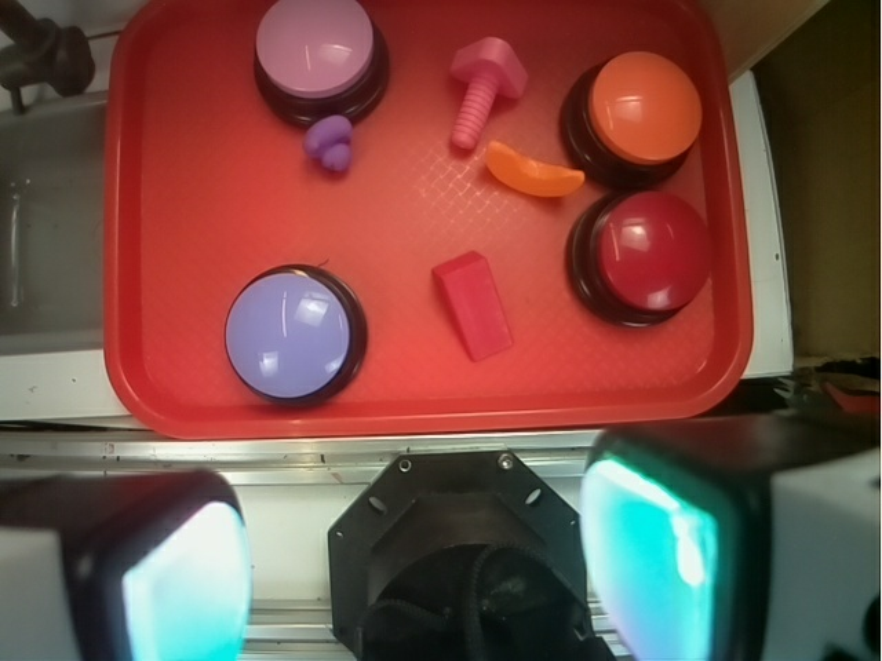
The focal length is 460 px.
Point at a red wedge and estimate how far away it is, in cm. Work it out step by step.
Location: (474, 303)
Opposite edges: (454, 257), (496, 353)
Size in pixels = sqrt((496 - 454)^2 + (353 - 257)^2) = 105 px
True size: about 6.5 cm
Distance = focal length * true size / size in pixels = 460 * 6.5 / 105 = 28.5 cm
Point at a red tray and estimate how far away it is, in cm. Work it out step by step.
Location: (150, 401)
Opposite edges: (105, 219), (744, 219)
Size in pixels = 744 - 105 = 639 px
True size: about 40.4 cm
Distance = focal length * true size / size in pixels = 460 * 40.4 / 639 = 29.1 cm
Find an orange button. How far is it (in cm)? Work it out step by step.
Location: (633, 116)
Opposite edges: (604, 67), (686, 149)
Size in pixels = sqrt((686 - 604)^2 + (149 - 67)^2) = 116 px
True size: about 6.8 cm
Distance = focal length * true size / size in pixels = 460 * 6.8 / 116 = 27.0 cm
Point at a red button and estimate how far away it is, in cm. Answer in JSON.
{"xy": [642, 254], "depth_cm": 25.7}
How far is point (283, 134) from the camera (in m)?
0.291
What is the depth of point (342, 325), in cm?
25.7
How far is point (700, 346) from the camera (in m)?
0.290
